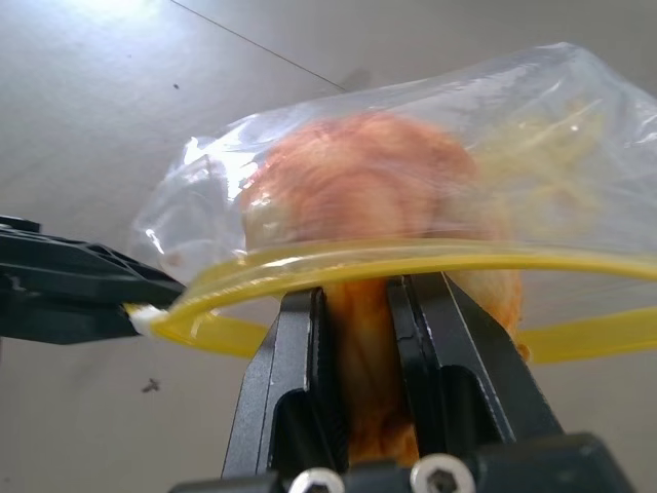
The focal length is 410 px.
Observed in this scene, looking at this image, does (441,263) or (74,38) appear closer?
(441,263)

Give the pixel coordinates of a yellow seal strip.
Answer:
(358, 257)

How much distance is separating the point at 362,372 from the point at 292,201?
0.042m

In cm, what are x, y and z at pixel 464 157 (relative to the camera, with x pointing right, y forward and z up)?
(3.6, 10.3, 2.2)

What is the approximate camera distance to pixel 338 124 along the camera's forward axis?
0.110m

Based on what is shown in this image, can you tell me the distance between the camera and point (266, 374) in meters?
0.067

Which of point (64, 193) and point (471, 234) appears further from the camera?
point (64, 193)

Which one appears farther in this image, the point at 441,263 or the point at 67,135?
the point at 67,135

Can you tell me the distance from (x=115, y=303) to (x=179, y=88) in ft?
0.644

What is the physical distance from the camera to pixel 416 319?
7.1cm

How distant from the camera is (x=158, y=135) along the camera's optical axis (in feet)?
0.828

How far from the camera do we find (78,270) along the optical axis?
0.399ft

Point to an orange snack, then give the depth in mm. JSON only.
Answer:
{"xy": [358, 195], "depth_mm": 90}

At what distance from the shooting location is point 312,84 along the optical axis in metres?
0.278

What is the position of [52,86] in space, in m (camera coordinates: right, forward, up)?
(-0.185, 0.277, 0.109)

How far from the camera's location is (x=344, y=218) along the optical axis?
88 mm

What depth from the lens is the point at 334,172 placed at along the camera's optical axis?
0.095 m

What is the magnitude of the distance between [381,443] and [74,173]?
241mm

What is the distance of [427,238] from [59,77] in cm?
30.6
